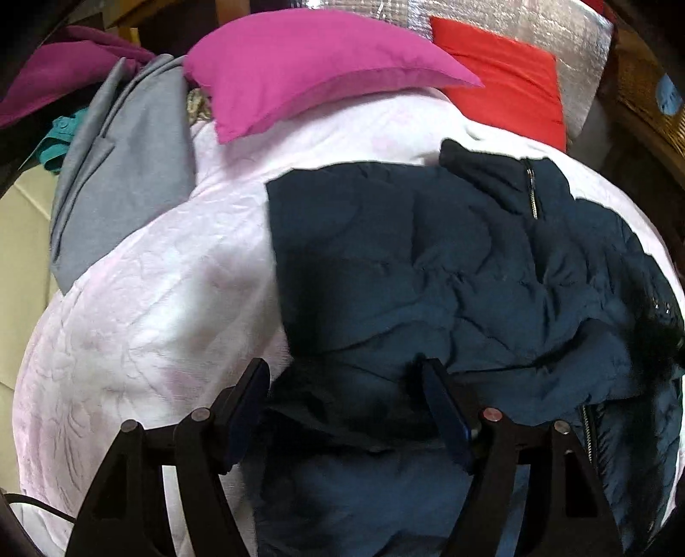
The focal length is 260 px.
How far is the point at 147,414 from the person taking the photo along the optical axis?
15.4 centimetres

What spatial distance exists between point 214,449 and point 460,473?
0.123m

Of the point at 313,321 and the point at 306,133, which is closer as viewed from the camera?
the point at 313,321

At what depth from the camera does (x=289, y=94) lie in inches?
9.19

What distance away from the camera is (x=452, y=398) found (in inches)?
3.12

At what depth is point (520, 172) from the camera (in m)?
0.202

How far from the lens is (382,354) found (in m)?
0.124

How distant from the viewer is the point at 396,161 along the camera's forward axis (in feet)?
1.100

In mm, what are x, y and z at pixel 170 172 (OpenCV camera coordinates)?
(-259, -183, 300)

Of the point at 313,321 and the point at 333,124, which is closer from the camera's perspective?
the point at 313,321

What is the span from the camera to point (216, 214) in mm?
270

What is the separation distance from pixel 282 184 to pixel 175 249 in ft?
0.521

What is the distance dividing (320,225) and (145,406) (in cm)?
20.1

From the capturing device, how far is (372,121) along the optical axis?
1.072ft

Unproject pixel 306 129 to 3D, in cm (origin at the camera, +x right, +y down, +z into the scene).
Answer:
(-5.3, -24.5, 33.4)

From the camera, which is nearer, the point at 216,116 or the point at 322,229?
the point at 322,229

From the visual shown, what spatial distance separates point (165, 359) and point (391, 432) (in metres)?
0.188
